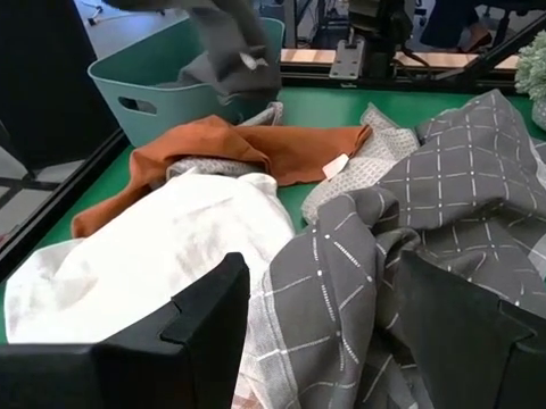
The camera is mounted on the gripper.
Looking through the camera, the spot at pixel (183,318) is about 66 mm away.
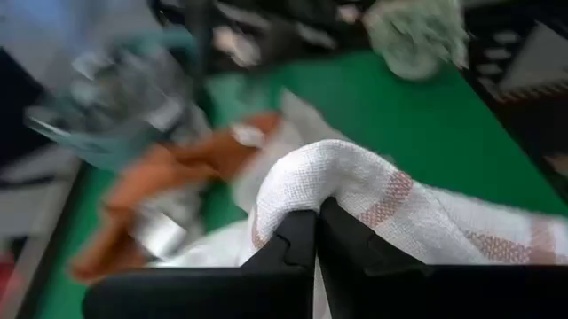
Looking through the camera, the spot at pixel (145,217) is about 355 mm away.
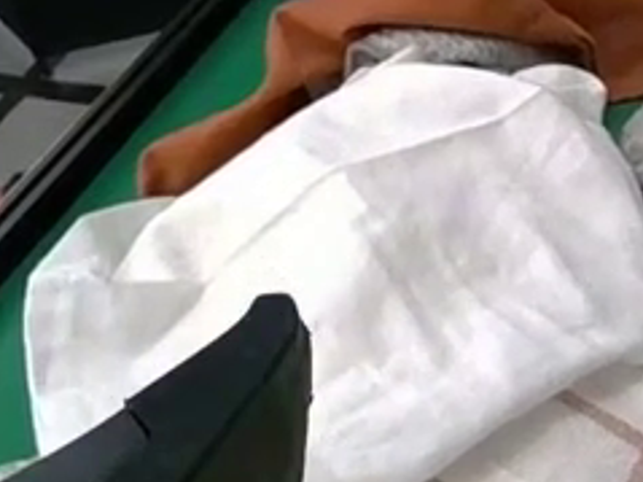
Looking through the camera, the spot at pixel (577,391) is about 272 mm away.
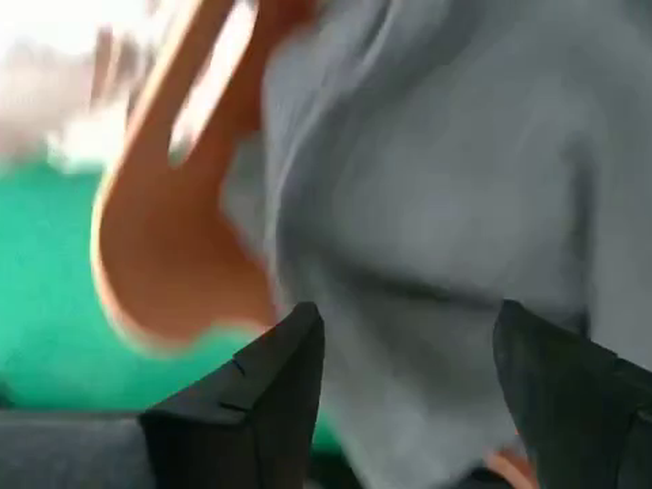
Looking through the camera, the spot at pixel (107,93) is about 243 mm away.
